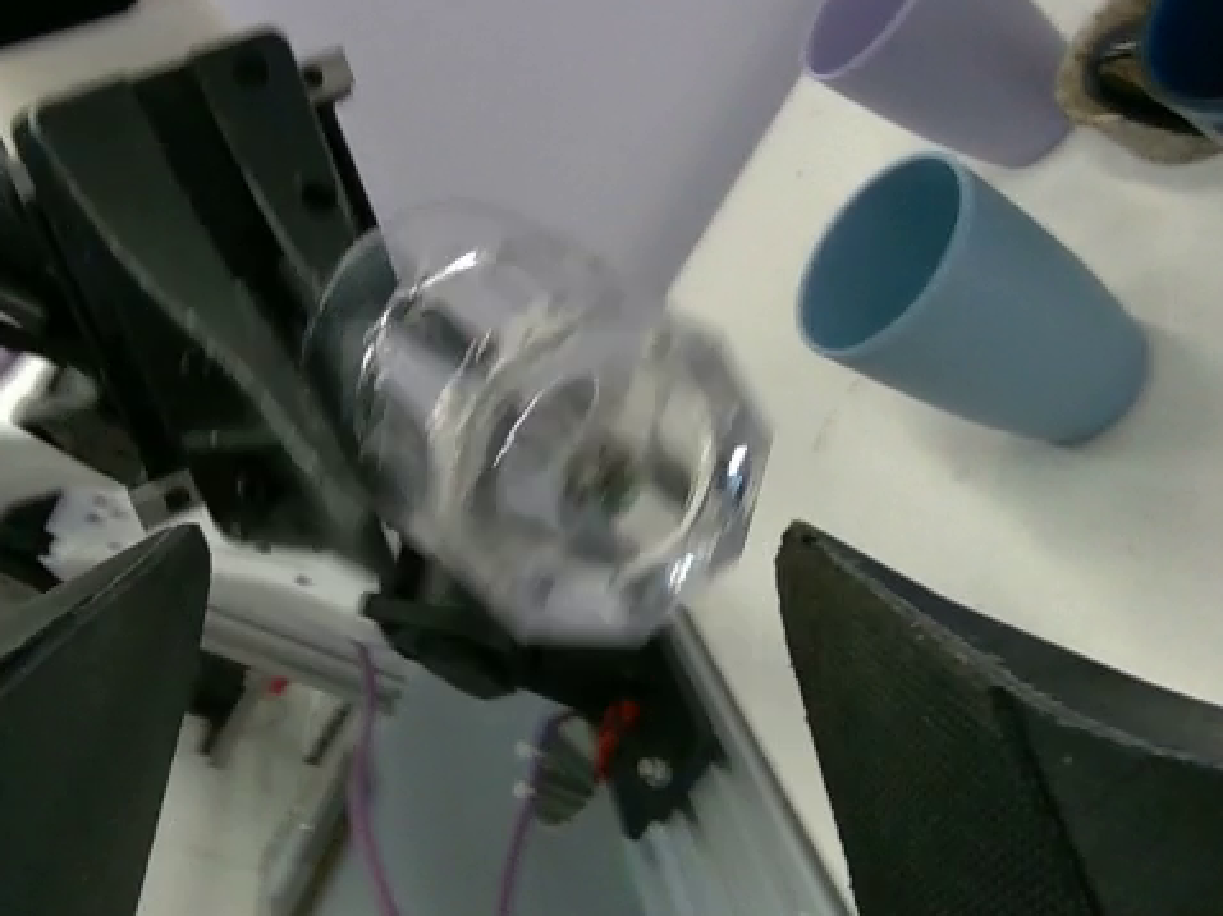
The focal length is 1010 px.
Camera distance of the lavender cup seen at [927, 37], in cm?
roughly 40.0 centimeters
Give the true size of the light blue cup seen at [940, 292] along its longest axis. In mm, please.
roughly 120 millimeters
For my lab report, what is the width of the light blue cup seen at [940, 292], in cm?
roughly 6.8 centimeters
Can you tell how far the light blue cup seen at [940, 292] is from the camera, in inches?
roughly 12.1 inches
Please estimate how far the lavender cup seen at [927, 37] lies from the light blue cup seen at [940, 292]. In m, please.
roughly 0.151 meters
